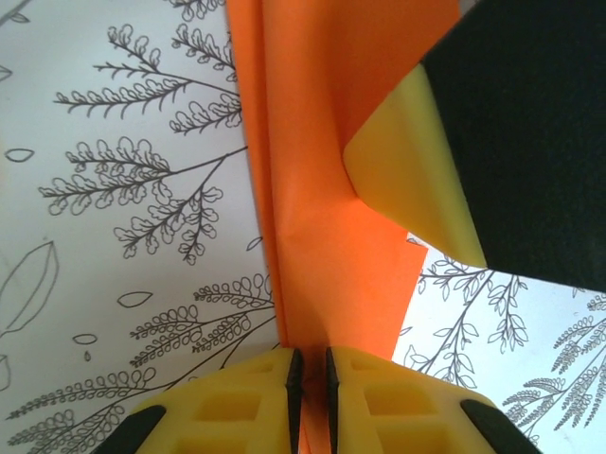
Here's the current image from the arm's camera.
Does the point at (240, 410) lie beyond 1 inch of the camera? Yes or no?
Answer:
yes
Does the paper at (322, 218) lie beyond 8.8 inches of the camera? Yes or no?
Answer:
no
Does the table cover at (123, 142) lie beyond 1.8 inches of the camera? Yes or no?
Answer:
yes
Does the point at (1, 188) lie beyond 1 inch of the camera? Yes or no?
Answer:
yes
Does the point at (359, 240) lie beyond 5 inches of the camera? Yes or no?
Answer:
no
